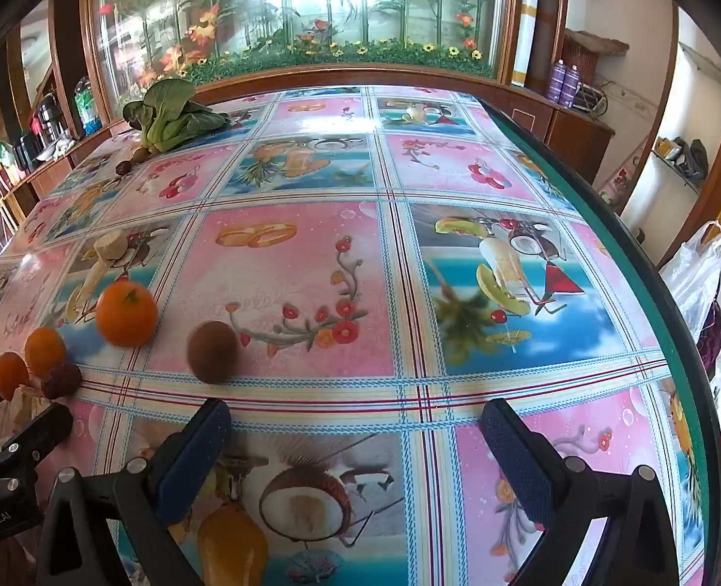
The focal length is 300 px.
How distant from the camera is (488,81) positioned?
905 mm

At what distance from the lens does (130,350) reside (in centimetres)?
11.9

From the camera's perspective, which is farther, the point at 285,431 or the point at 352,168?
the point at 352,168

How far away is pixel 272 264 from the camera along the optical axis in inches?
6.17

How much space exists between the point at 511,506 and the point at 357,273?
0.129m

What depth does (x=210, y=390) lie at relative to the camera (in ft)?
0.359

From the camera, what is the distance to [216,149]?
27.5 centimetres

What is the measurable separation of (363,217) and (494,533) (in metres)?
0.180

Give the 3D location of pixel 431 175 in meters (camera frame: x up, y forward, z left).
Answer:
(0.097, 0.227, -0.058)

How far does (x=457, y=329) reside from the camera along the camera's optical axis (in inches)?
5.18

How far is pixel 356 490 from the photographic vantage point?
3.42 inches

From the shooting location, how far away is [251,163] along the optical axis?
0.792 feet

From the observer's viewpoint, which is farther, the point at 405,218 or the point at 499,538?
the point at 405,218

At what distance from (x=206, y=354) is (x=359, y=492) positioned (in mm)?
76

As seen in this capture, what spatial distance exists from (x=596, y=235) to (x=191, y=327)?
299 mm

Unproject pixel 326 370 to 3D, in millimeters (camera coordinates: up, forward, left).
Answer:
(-31, 118, 14)

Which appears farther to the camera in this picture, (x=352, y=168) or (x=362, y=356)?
(x=352, y=168)
